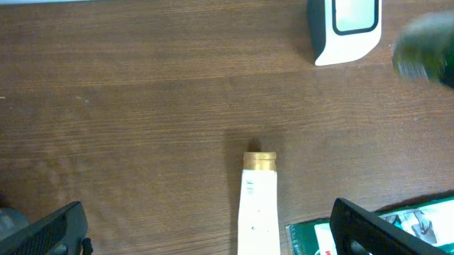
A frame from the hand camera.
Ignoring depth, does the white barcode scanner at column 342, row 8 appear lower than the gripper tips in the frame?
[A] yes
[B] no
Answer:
[B] no
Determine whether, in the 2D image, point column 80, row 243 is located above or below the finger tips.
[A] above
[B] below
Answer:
[B] below
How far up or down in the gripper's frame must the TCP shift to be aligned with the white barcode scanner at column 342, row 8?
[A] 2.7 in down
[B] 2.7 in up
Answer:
[B] 2.7 in up
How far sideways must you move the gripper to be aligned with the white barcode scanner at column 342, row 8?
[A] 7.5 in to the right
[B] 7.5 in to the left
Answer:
[A] 7.5 in to the right
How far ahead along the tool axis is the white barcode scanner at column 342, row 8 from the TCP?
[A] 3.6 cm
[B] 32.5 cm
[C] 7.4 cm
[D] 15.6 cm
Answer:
[B] 32.5 cm
